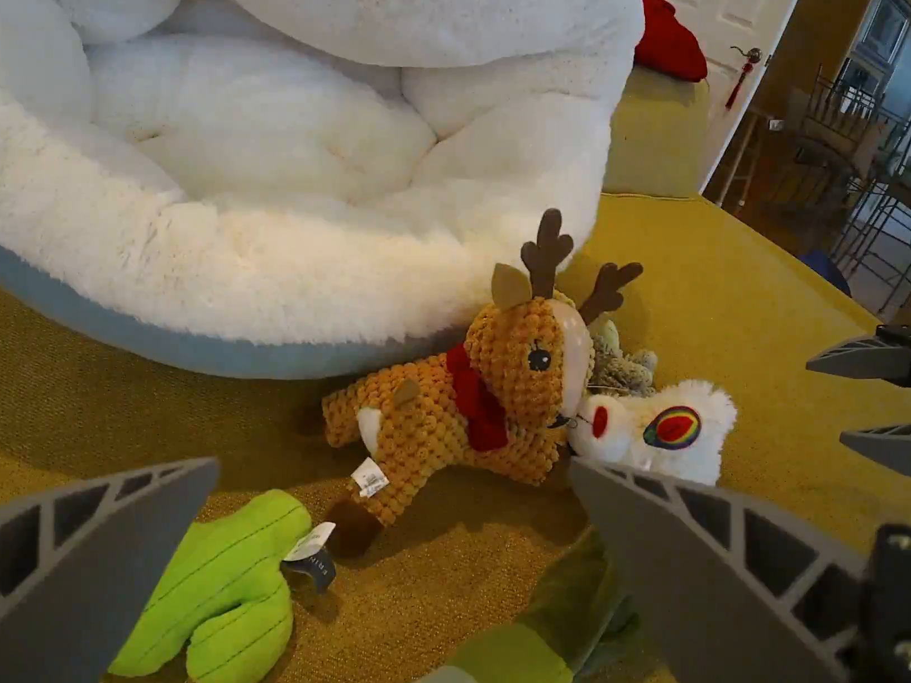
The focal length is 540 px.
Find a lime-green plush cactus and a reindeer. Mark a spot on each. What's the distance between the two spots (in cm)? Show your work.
Lime-green plush cactus: at (222, 596), depth ≈ 21.2 cm
Reindeer: at (490, 404), depth ≈ 28.2 cm
Offset in the image plane ≈ 13.9 cm
Depth offset = 28.2 - 21.2 = 7.0 cm
Straight-line distance = √(offset in the image plane² + depth offset²) = √(13.9² + 7.0²) = 15.6 cm
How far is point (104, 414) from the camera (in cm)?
30.5
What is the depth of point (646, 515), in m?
0.085
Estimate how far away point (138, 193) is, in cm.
26.4
